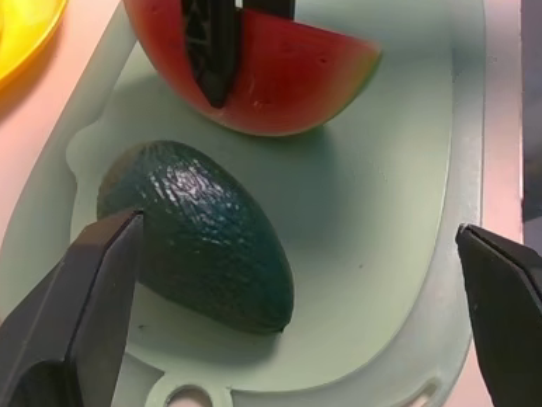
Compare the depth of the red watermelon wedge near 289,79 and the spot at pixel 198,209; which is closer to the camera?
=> the spot at pixel 198,209
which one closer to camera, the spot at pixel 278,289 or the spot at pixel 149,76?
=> the spot at pixel 278,289
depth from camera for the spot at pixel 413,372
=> 8.0 inches
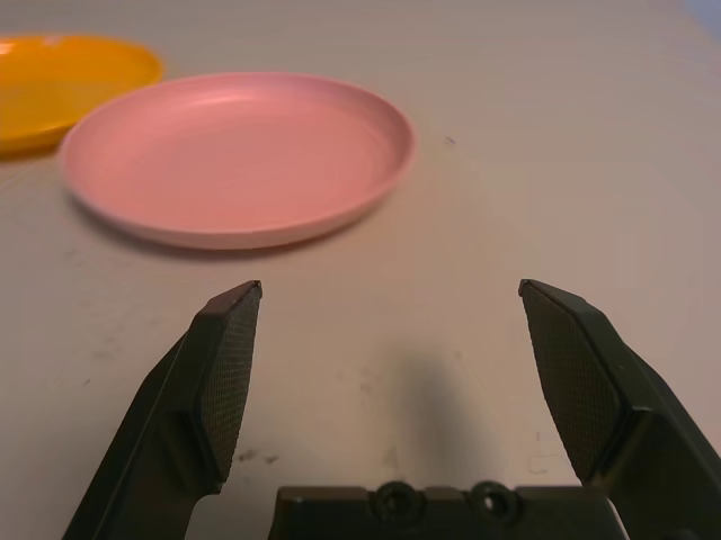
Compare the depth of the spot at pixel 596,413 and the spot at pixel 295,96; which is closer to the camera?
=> the spot at pixel 596,413
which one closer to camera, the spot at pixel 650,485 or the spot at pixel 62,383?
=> the spot at pixel 650,485
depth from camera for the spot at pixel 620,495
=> 3.2 inches
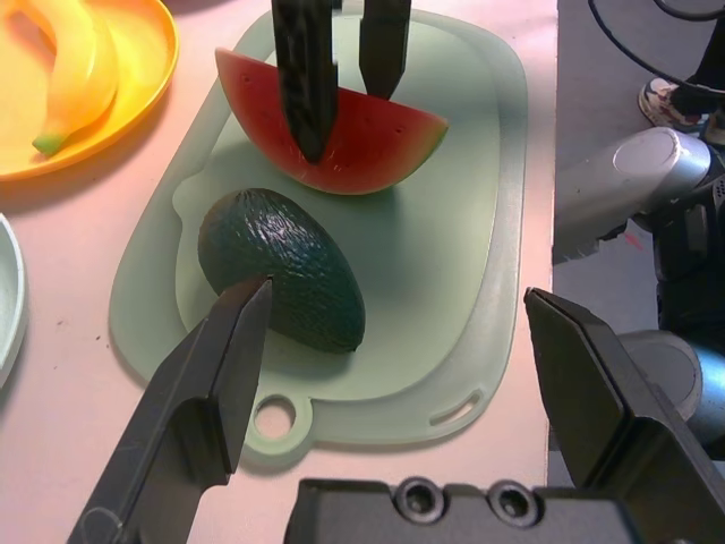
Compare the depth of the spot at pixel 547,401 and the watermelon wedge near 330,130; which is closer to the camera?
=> the spot at pixel 547,401
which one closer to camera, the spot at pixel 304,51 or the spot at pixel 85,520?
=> the spot at pixel 85,520
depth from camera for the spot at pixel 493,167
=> 10.5 inches
